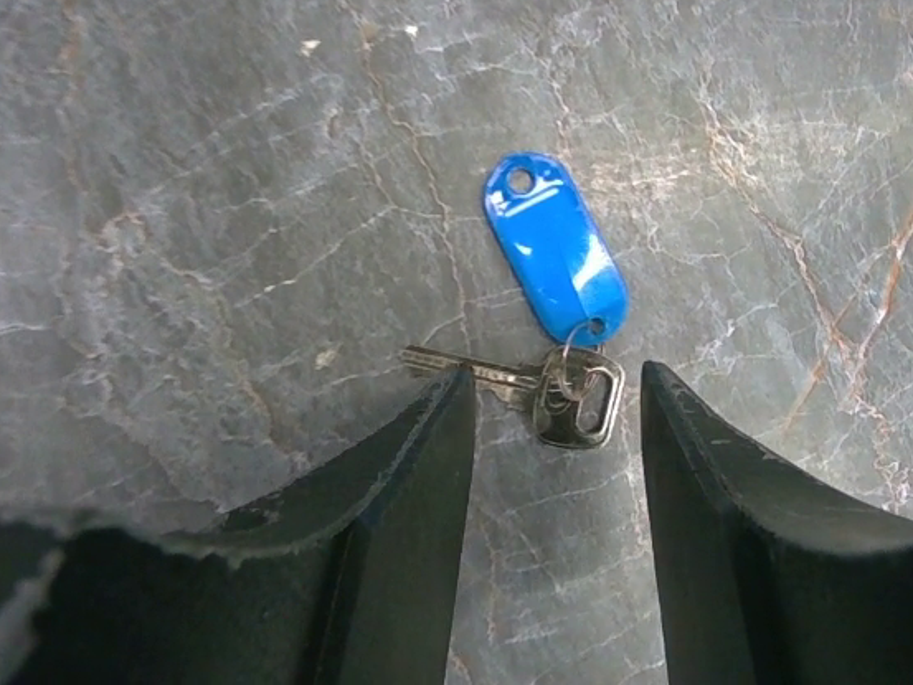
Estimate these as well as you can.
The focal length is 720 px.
Query: Need the blue key's length.
(A) 25 cm (B) 15 cm (C) 5 cm (D) 9 cm
Result: C
Query: Estimate how far from the lens the blue key is.
(A) 43 cm (B) 27 cm (C) 17 cm
Result: C
Query: gripper aperture needed for the blue key?
(A) 2 cm (B) 4 cm
Result: A
